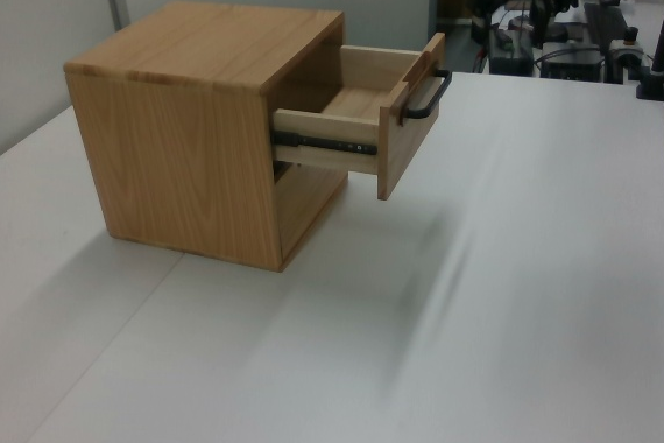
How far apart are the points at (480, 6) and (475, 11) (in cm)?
0.9
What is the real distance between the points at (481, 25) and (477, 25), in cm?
0.6
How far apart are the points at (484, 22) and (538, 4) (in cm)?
8.5
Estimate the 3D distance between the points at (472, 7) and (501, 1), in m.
0.040
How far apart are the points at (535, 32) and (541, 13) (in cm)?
2.7
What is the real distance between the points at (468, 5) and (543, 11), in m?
0.112
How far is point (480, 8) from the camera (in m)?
0.968
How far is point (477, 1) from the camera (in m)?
0.955
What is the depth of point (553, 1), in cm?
100.5
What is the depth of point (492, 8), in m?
0.967
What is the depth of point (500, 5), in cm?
96.2
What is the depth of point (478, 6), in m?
0.959
